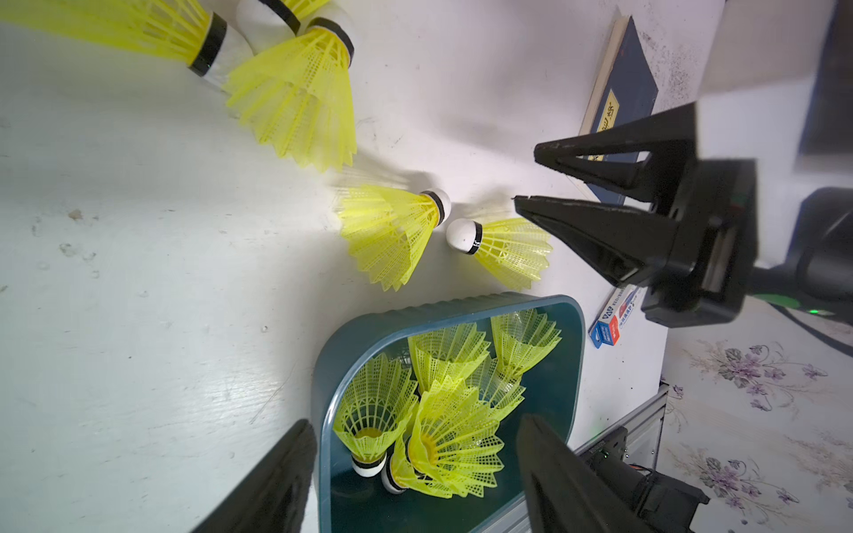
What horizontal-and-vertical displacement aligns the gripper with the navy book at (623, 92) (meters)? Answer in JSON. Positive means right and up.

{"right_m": 0.240, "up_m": 0.097}

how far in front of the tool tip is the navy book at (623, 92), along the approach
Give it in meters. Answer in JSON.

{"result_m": 0.339}

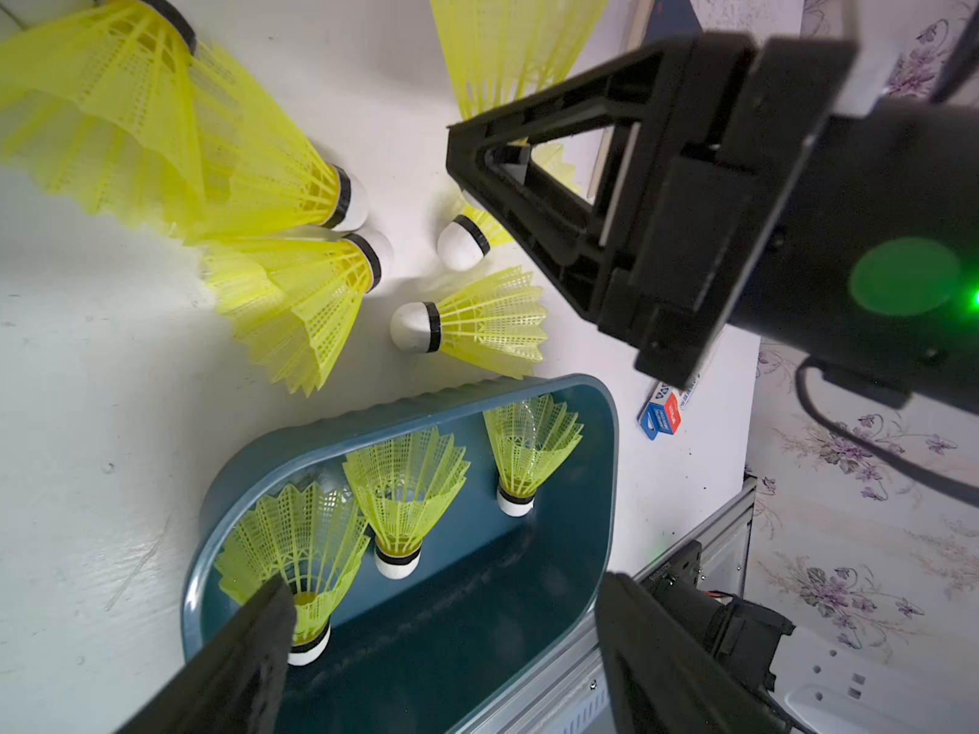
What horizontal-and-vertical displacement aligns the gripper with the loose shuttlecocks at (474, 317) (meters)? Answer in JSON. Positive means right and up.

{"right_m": 0.012, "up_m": 0.008}

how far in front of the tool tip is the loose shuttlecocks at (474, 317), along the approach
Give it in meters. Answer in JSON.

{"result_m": 0.146}

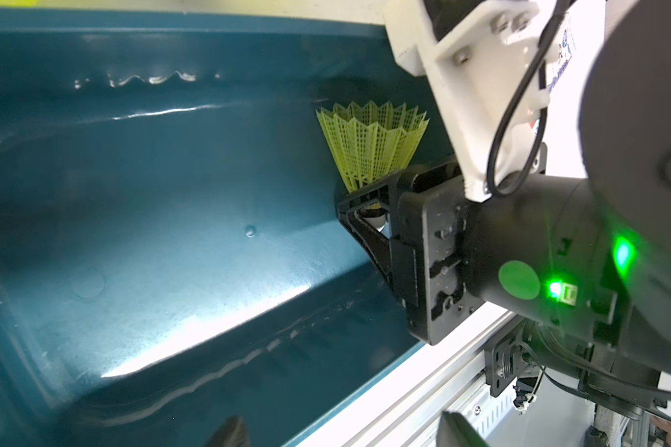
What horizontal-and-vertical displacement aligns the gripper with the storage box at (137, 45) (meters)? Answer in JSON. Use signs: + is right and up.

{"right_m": -0.067, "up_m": 0.093}

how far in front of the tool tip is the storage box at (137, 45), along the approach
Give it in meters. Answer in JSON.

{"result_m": 0.058}

